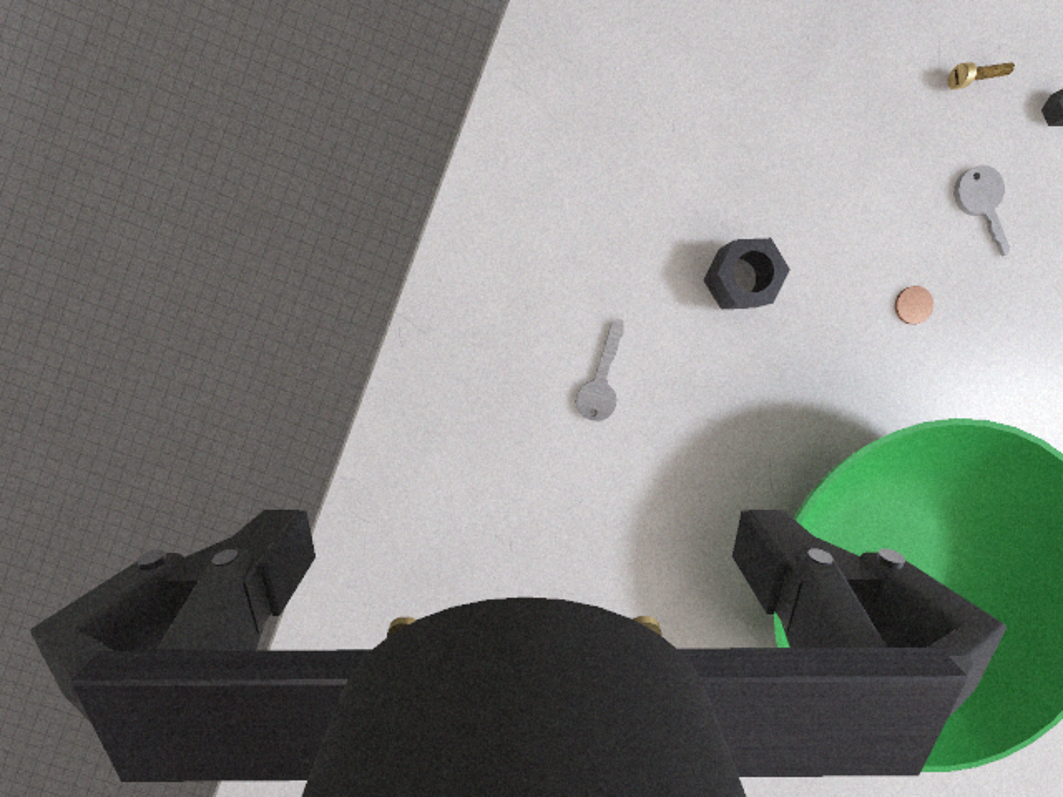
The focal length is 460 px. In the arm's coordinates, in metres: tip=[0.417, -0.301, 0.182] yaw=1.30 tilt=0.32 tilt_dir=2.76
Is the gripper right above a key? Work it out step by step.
Key: pixel (600, 387)
Where the gripper would land: (517, 450)
Offset right in the picture ≈ 0.044 m
Offset up in the picture ≈ 0.034 m
Picture right, in the arm's axes = (cos(yaw), sin(yaw)) = (cos(1.30), sin(1.30)) = (0.267, 0.964)
Picture up, in the arm's axes = (-sin(yaw), cos(yaw)) = (-0.964, 0.267)
Move = offset right × picture right + offset up × picture up = 0.044 × (0.267, 0.964) + 0.034 × (-0.964, 0.267) = (-0.021, 0.051) m
Goal = tip + move = (0.417, -0.301) + (-0.021, 0.051) = (0.396, -0.250) m
Length of the move = √((-0.021)² + 0.051²) = 0.055 m
Lined up (within 0.02 m)? 0.055 ≥ 0.02, so no
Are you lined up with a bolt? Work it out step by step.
Bolt: pixel (974, 73)
Where the gripper would land: (517, 450)
Offset right in the picture ≈ 0.231 m
Offset up in the picture ≈ 0.193 m
Picture right, in the arm's axes = (cos(yaw), sin(yaw)) = (cos(1.30), sin(1.30)) = (0.267, 0.964)
Picture up, in the arm's axes = (-sin(yaw), cos(yaw)) = (-0.964, 0.267)
Move = offset right × picture right + offset up × picture up = 0.231 × (0.267, 0.964) + 0.193 × (-0.964, 0.267) = (-0.124, 0.274) m
Goal = tip + move = (0.417, -0.301) + (-0.124, 0.274) = (0.293, -0.027) m
Length of the move = √((-0.124)² + 0.274²) = 0.301 m
Lined up (within 0.02 m)? 0.301 ≥ 0.02, so no
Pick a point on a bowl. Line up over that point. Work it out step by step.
Bowl: pixel (977, 545)
Where the gripper would land: (517, 450)
Offset right in the picture ≈ 0.251 m
Offset up in the picture ≈ -0.053 m
Picture right, in the arm's axes = (cos(yaw), sin(yaw)) = (cos(1.30), sin(1.30)) = (0.267, 0.964)
Picture up, in the arm's axes = (-sin(yaw), cos(yaw)) = (-0.964, 0.267)
Move = offset right × picture right + offset up × picture up = 0.251 × (0.267, 0.964) + (-0.053) × (-0.964, 0.267) = (0.118, 0.228) m
Goal = tip + move = (0.417, -0.301) + (0.118, 0.228) = (0.535, -0.073) m
Length of the move = √(0.118² + 0.228²) = 0.257 m
Lined up before moving (within 0.02 m)? 0.257 ≥ 0.02, so no
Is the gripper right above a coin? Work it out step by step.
Coin: pixel (914, 304)
Where the gripper would land: (517, 450)
Offset right in the picture ≈ 0.213 m
Offset up in the picture ≈ 0.078 m
Picture right, in the arm's axes = (cos(yaw), sin(yaw)) = (cos(1.30), sin(1.30)) = (0.267, 0.964)
Picture up, in the arm's axes = (-sin(yaw), cos(yaw)) = (-0.964, 0.267)
Move = offset right × picture right + offset up × picture up = 0.213 × (0.267, 0.964) + 0.078 × (-0.964, 0.267) = (-0.018, 0.226) m
Goal = tip + move = (0.417, -0.301) + (-0.018, 0.226) = (0.399, -0.075) m
Length of the move = √((-0.018)² + 0.226²) = 0.227 m
Lined up (within 0.02 m)? 0.227 ≥ 0.02, so no
